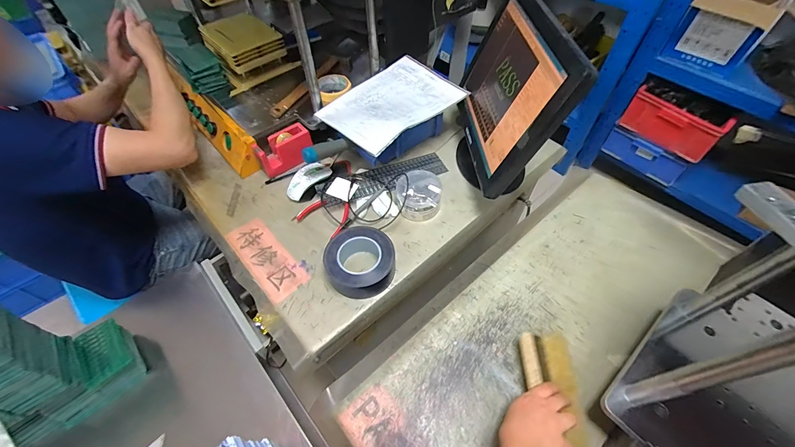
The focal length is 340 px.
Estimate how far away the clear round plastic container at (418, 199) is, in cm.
74.0
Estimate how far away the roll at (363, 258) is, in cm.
65.9
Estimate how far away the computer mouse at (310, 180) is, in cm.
78.4
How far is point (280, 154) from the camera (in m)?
0.783
